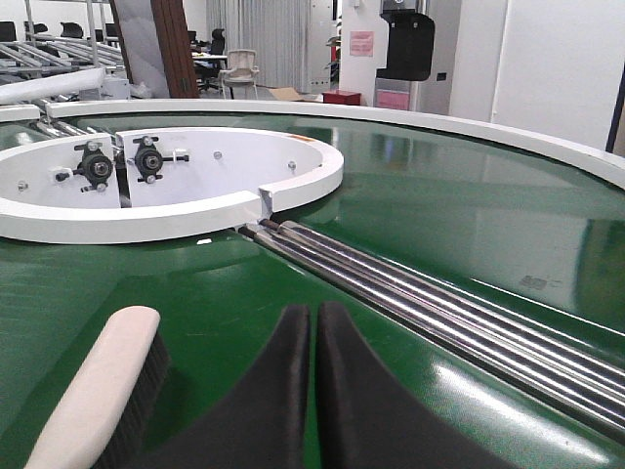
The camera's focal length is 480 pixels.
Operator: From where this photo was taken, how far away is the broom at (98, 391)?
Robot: 273 mm
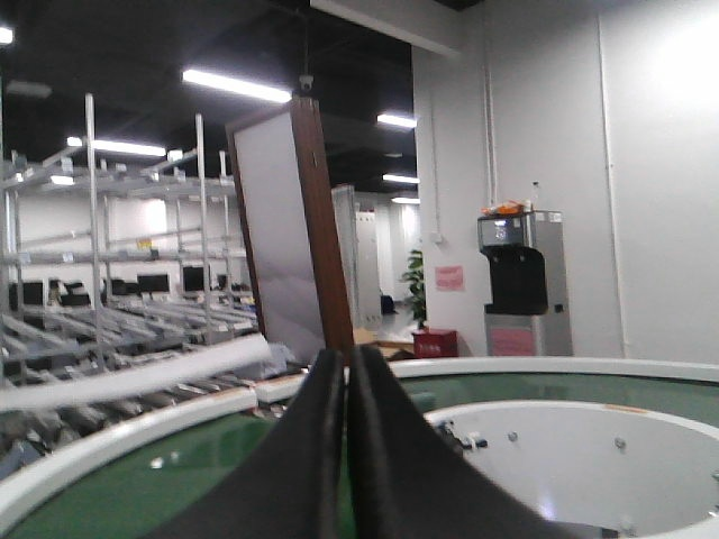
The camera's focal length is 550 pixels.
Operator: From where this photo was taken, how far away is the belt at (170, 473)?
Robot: 951 mm
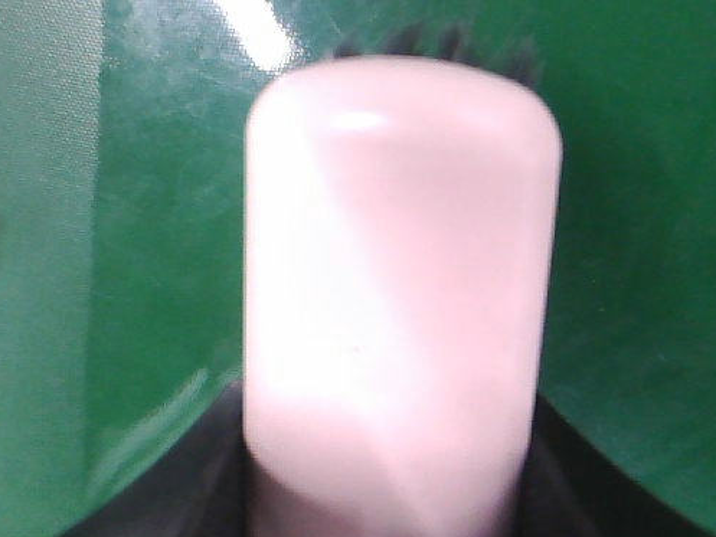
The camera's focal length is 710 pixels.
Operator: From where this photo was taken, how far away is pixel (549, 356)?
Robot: 225 mm
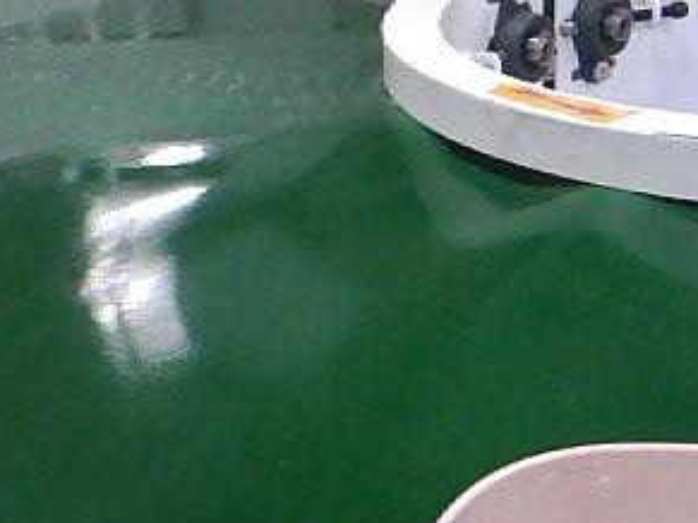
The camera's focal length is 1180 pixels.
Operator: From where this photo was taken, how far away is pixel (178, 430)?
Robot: 430 mm
